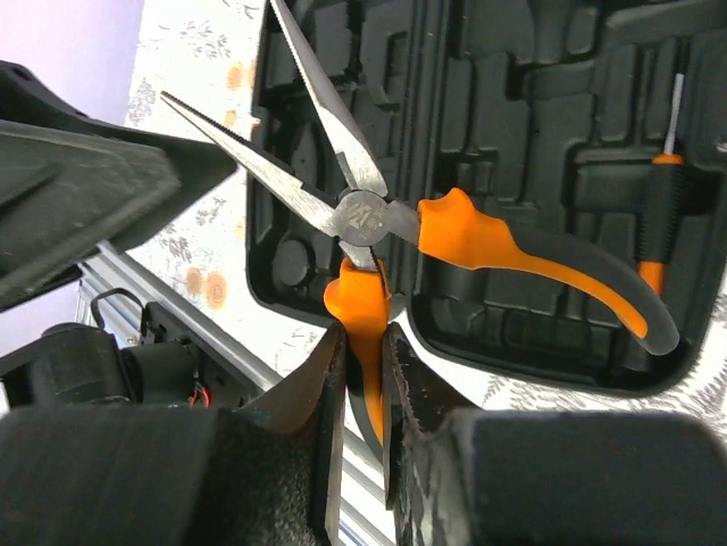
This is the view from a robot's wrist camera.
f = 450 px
ok so pixel (133, 231) and pixel (699, 473), which one is further away from the camera in this shot
A: pixel (699, 473)
B: pixel (133, 231)
=> B
Answer this for the image: pixel (665, 193) closer to the camera than pixel (202, 364)?
A: No
B: Yes
=> B
distance camera pixel (344, 36)
A: 293 mm
B: 126 mm
C: 192 mm
D: 83 mm
=> A
Out of pixel (170, 171) and pixel (519, 476), which one is the farther away?
A: pixel (519, 476)
B: pixel (170, 171)
=> B
how far pixel (170, 171) from pixel (133, 231)
A: 158 mm
B: 92 mm
C: 53 mm
=> B
